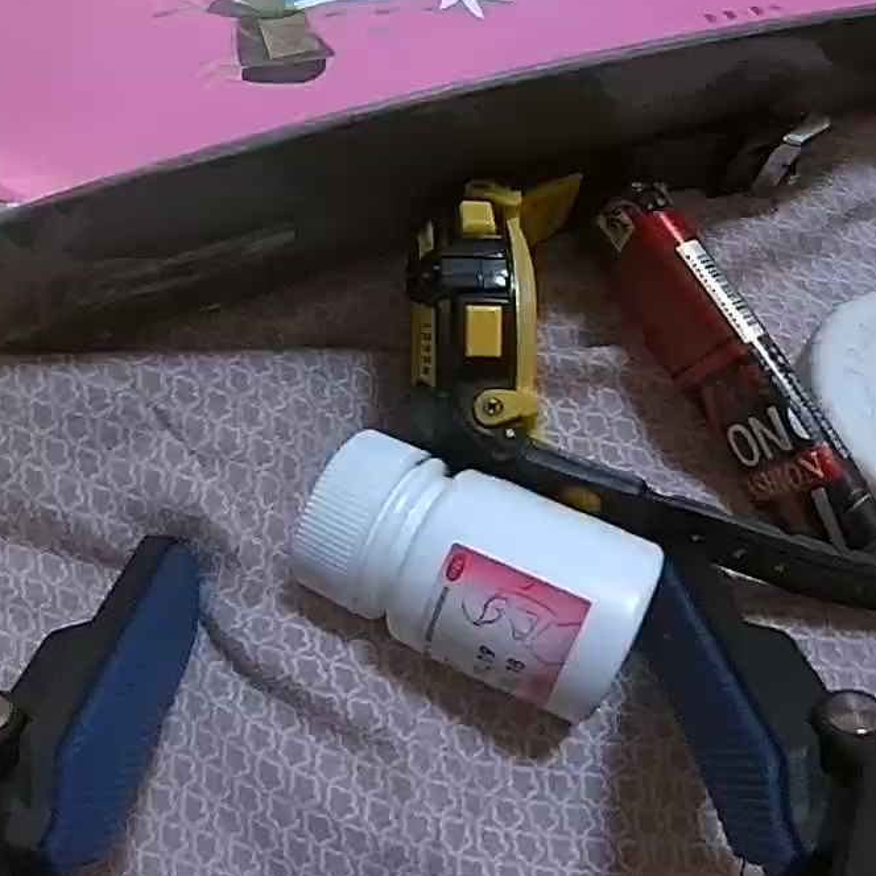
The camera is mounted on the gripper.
A grasp on the white pill bottle requires a jaw opening of about 25 millimeters.
